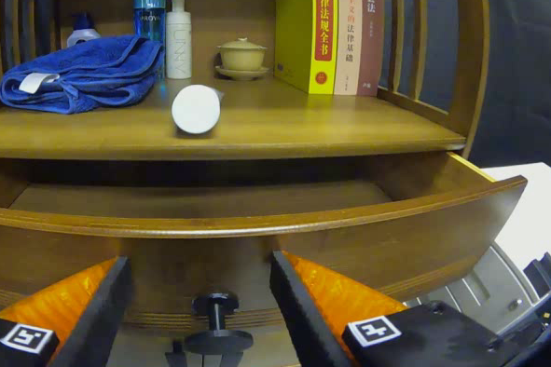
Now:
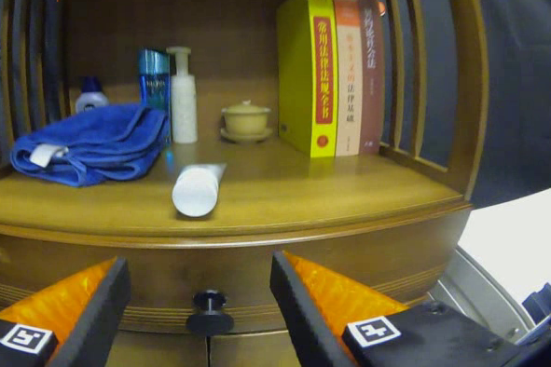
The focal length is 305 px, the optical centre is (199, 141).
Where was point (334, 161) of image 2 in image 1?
[332, 98]
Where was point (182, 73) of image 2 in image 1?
[178, 9]
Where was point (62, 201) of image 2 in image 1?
[52, 127]
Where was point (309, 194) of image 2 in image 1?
[311, 121]
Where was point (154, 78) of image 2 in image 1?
[149, 13]
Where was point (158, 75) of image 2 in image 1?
[154, 10]
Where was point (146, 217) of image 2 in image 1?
[142, 136]
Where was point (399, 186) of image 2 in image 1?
[400, 123]
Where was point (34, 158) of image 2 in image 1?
[24, 87]
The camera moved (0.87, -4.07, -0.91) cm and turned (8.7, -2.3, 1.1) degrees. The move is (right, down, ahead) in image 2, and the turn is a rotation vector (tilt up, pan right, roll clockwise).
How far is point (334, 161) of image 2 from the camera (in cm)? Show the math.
In image 1: (332, 98)
Lens distortion: too large to triangulate
Depth by eye ≈ 37.5 cm
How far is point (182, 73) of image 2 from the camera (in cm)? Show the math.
In image 1: (178, 9)
Lens distortion: too large to triangulate
Depth by eye ≈ 50.5 cm
